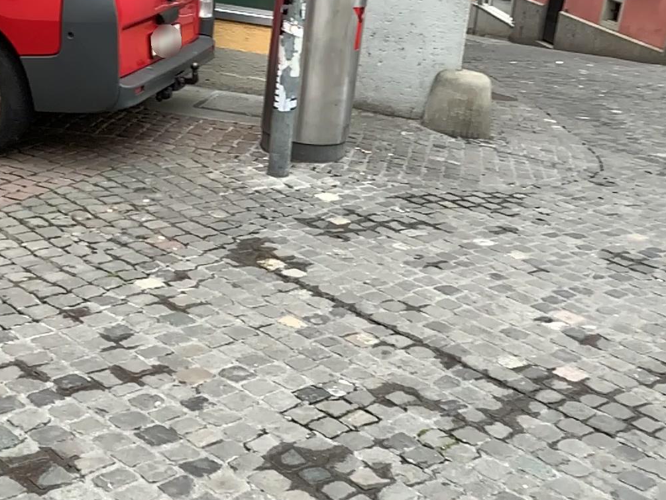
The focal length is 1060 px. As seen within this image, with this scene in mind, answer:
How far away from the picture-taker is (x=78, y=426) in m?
2.88

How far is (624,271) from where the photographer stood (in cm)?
462

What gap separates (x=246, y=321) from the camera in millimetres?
3708

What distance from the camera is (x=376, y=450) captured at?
2.91 m

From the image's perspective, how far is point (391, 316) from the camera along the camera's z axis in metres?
3.86

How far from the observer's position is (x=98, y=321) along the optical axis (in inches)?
141

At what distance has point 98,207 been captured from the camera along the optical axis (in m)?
4.80

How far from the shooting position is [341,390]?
128 inches

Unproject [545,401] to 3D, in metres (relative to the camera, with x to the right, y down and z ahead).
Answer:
(0.67, 0.48, 3.31)

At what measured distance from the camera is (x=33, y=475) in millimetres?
2615
